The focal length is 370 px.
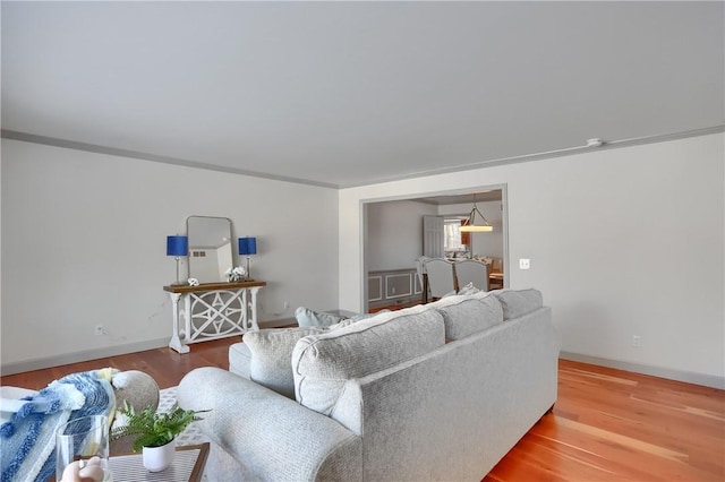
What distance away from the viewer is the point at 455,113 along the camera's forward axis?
310 centimetres

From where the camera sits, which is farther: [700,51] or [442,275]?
[442,275]

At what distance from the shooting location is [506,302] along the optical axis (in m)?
2.39

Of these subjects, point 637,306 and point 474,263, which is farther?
point 474,263

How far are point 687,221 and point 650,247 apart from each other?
37 cm

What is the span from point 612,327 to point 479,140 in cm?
240

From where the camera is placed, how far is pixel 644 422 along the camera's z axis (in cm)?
268

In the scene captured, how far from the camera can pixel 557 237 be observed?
427cm

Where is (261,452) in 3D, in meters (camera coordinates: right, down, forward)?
(-0.32, 0.66, 1.17)

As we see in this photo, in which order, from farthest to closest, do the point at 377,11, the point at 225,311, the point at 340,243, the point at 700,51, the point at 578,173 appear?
the point at 340,243 > the point at 225,311 > the point at 578,173 > the point at 700,51 > the point at 377,11

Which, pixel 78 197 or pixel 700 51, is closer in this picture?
pixel 700 51

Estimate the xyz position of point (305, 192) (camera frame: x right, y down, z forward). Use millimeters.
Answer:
(-948, -798, 6191)

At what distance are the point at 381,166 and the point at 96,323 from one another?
3.83 m

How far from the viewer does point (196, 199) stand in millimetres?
4910

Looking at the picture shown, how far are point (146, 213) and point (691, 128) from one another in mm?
5725

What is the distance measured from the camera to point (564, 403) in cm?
301

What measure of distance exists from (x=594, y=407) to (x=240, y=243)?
14.3 ft

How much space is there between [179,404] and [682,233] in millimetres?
4358

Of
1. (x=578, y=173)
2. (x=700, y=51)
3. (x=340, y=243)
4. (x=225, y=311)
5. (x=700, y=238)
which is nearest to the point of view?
(x=700, y=51)

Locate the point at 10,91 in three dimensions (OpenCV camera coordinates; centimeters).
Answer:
(-248, -106, 263)

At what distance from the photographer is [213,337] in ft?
16.1

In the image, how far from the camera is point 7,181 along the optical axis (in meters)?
3.57

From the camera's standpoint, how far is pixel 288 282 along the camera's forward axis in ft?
19.6
